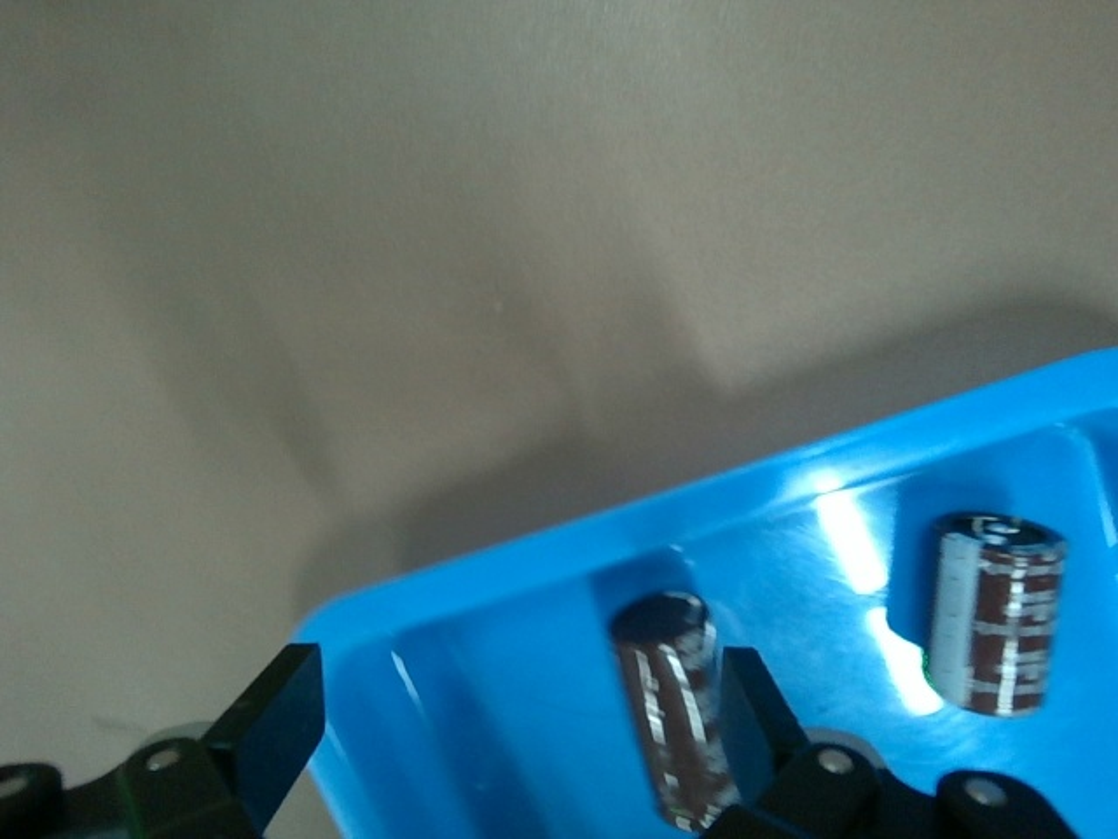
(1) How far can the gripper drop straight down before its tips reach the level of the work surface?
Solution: approximately 5.1 cm
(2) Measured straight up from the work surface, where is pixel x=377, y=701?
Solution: approximately 1.5 cm
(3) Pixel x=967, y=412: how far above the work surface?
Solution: approximately 3.3 cm
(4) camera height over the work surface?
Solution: approximately 19.5 cm
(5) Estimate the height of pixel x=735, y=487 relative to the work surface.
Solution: approximately 3.2 cm
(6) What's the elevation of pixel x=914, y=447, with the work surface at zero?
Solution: approximately 3.2 cm
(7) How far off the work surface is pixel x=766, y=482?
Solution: approximately 3.2 cm
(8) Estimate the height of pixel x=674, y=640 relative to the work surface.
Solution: approximately 3.3 cm
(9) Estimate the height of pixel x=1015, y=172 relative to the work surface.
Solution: approximately 0.0 cm
